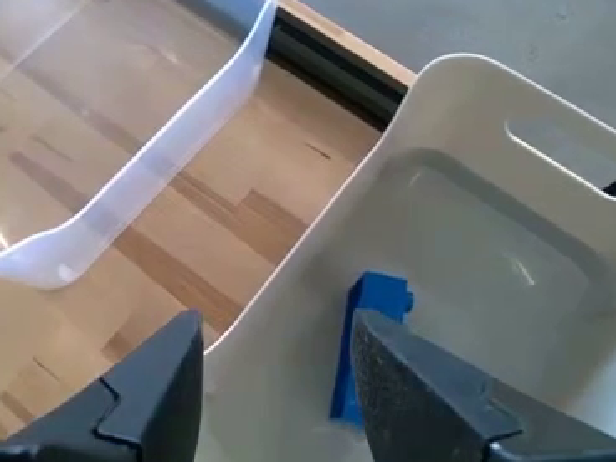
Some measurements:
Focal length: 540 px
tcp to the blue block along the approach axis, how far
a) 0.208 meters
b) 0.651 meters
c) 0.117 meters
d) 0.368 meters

c)

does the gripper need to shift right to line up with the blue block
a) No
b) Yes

b)

